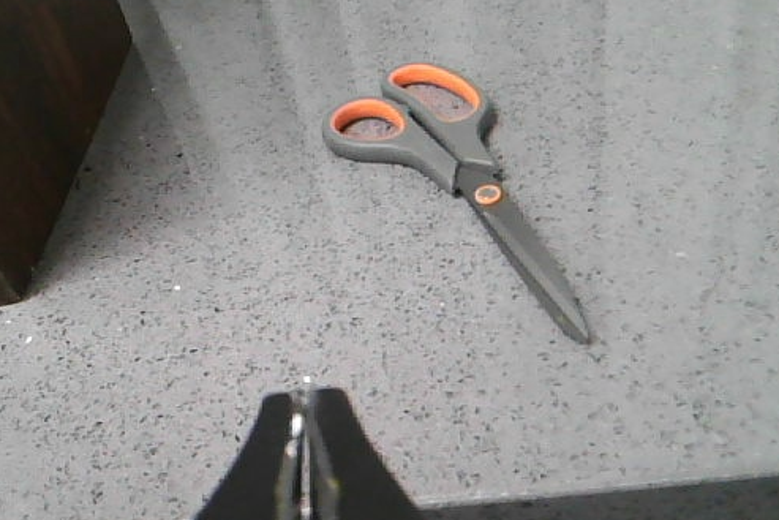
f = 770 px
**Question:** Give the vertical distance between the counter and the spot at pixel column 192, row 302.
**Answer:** Measured up from the counter, the spot at pixel column 192, row 302 is at 0.000 m.

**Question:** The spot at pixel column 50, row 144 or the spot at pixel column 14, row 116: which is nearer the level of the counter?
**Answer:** Of the spot at pixel column 50, row 144 and the spot at pixel column 14, row 116, the spot at pixel column 50, row 144 is lower.

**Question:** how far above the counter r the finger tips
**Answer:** The tool tip's height over the counter is 0.123 m.

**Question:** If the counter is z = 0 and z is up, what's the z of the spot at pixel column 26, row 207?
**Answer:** The spot at pixel column 26, row 207 is 0.026 m above the counter.

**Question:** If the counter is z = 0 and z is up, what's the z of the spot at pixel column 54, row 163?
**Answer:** The spot at pixel column 54, row 163 is 0.023 m above the counter.

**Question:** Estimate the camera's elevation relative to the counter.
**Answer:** The camera is 0.222 m above the counter.

